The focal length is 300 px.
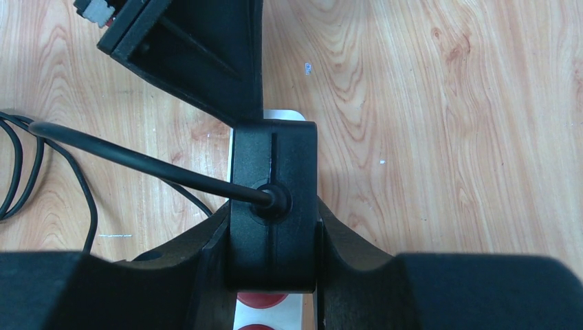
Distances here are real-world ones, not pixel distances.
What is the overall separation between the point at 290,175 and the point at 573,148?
0.662 feet

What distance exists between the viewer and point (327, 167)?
0.196m

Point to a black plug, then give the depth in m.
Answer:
[273, 199], 0.097 m

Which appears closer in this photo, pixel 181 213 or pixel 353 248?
pixel 353 248

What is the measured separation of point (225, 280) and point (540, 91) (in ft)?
0.757

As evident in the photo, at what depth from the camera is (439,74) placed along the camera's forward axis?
20.2 centimetres

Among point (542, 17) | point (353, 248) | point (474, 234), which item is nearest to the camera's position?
point (353, 248)

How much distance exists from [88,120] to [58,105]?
0.091 ft

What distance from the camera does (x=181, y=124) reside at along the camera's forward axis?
0.208 meters

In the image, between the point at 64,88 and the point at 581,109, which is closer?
the point at 581,109

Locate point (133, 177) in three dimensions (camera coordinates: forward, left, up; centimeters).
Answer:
(20.4, 10.7, -1.0)

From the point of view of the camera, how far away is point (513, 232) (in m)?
0.181

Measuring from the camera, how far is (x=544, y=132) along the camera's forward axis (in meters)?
0.191

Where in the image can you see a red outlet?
[265, 300]

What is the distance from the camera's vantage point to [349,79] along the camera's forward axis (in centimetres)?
20.6

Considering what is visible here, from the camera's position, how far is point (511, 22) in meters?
0.205

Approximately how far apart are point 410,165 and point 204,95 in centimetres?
13.5

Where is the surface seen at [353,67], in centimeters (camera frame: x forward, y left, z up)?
(20.7, -4.5, 6.7)

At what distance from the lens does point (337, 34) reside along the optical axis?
21.3 cm
